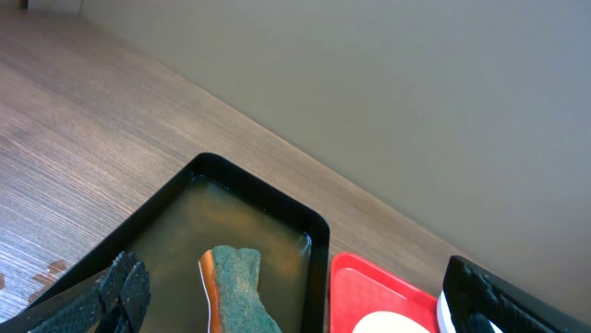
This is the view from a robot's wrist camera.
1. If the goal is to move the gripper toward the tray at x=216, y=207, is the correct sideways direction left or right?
left
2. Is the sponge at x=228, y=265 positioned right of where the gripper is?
nope
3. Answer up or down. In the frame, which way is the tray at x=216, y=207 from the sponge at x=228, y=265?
up
